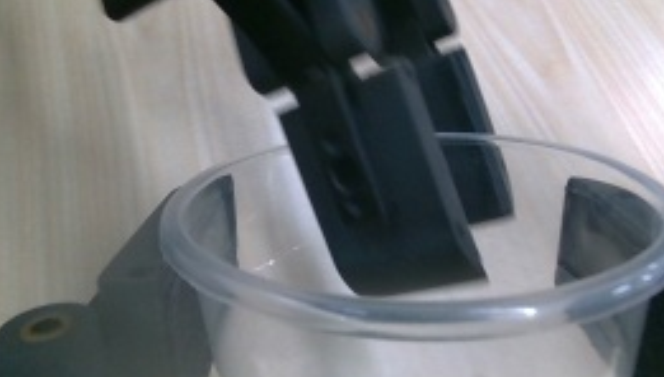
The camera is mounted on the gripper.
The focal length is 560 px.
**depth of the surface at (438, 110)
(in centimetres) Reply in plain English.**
The distance between the lens and the surface at (438, 110) is 10.9 centimetres.

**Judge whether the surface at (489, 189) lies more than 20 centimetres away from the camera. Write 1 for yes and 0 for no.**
0

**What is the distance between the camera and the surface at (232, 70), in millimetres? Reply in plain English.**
The surface at (232, 70) is at a depth of 226 millimetres.

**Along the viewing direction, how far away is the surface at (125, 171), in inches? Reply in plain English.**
Measured from the camera, the surface at (125, 171) is 7.7 inches away.

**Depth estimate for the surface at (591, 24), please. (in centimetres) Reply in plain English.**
Seen from the camera, the surface at (591, 24) lies at a depth of 27.8 centimetres.

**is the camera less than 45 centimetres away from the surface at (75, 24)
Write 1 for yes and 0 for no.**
1

